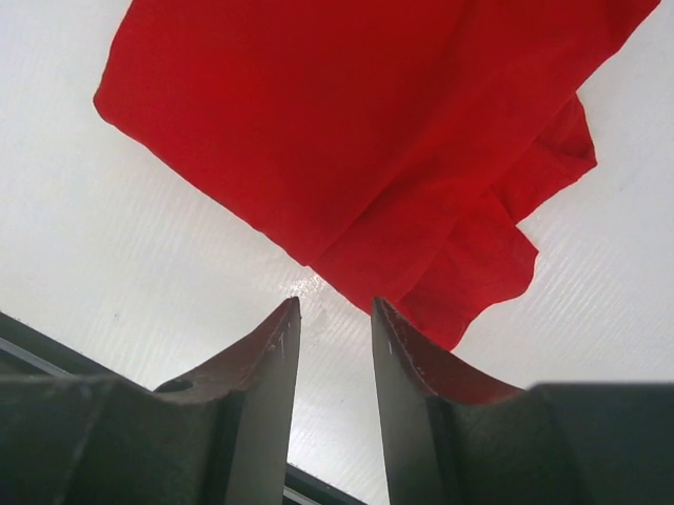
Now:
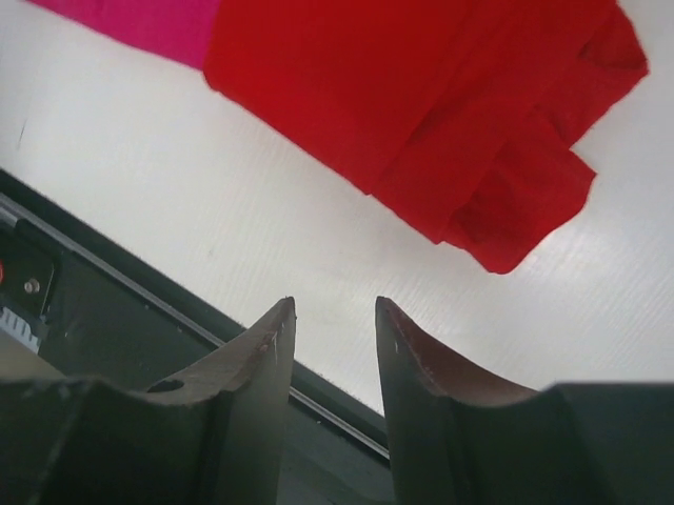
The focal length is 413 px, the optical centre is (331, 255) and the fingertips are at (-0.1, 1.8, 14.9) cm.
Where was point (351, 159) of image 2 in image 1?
[288, 231]
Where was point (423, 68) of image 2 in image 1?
[377, 146]
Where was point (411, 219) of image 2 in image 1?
[354, 298]
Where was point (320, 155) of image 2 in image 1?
[253, 222]
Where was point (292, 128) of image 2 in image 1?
[219, 194]
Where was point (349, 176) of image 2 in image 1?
[285, 247]
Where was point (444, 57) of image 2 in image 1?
[401, 137]
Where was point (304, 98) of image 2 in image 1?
[236, 164]
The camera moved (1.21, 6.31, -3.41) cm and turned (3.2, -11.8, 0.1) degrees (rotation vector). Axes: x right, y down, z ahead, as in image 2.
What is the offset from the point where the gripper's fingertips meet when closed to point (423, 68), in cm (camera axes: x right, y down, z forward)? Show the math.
Match in image 1: (377, 146)
Lens distortion: small
Corrected for the turn = (377, 146) rotated by (-3.2, 11.8, -0.1) degrees = (465, 166)
Parallax in y = 166 - 68 = 98 px
Pixels from centre = 166 - 255 = -89 px
Depth = (focal length * move down - pixels from centre * move ahead) / parallax = (413 * 6.31 - (-89) * (-3.41)) / 98 = (2606.03 - 303.49) / 98 = 2302.54 / 98 = 23.5 cm
Right of the camera = (x - centre x) * depth / focal length = (423 - 331) * 23.5 / 413 = 5.2 cm
Down from the camera = (y - centre y) * depth / focal length = (68 - 255) * 23.5 / 413 = -10.6 cm
From the fingertips = (right, down, depth) - fingertips = (5.2, -10.6, 23.5) - (-0.1, 1.8, 14.9) = (5.3, -12.4, 8.6) cm
Between the fingers? no
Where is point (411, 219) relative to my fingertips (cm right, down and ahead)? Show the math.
Match in image 1: (354, 298)
Lens distortion: small
Corrected for the turn = (354, 298) rotated by (-3.2, 11.8, -0.1) degrees = (442, 323)
Parallax in y = 323 - 219 = 104 px
Pixels from centre = 323 - 255 = 68 px
Depth = (focal length * move down - pixels from centre * move ahead) / parallax = (413 * 6.31 - 68 * (-3.41)) / 104 = (2606.03 - (-231.88)) / 104 = 2837.91 / 104 = 27.3 cm
Right of the camera = (x - centre x) * depth / focal length = (411 - 331) * 27.3 / 413 = 5.3 cm
Down from the camera = (y - centre y) * depth / focal length = (219 - 255) * 27.3 / 413 = -2.4 cm
From the fingertips = (right, down, depth) - fingertips = (5.3, -2.4, 27.3) - (-0.1, 1.8, 14.9) = (5.4, -4.2, 12.4) cm
Between the fingers? no
